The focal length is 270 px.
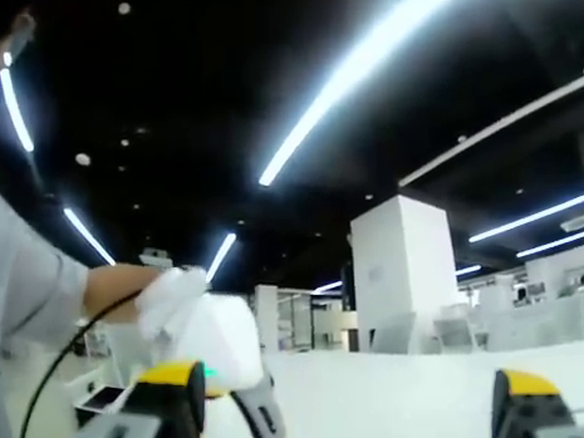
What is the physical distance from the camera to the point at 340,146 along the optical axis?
2729mm

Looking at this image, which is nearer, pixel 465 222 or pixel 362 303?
pixel 362 303

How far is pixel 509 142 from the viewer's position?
2172mm

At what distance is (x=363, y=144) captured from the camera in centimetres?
268.4

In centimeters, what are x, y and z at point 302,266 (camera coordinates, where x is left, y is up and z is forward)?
(-18.8, -92.6, 506.6)

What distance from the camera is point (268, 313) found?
516.4 cm

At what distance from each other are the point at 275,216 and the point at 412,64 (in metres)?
2.65

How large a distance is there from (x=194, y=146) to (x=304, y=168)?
133.4 cm

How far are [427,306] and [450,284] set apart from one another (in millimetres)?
594

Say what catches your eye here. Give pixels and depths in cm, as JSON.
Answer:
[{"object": "white pillar", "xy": [405, 271], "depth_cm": 265.1}]

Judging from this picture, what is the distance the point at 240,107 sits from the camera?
2.35 meters

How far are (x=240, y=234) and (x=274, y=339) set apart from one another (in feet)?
7.29

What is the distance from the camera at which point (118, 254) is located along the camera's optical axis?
13.937 feet

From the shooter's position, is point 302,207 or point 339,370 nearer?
point 339,370

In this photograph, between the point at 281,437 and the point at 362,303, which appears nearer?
the point at 281,437

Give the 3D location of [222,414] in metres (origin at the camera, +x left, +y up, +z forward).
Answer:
(0.147, -0.346, 0.372)

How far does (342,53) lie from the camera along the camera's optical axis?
1790 mm

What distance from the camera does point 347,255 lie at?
4510mm
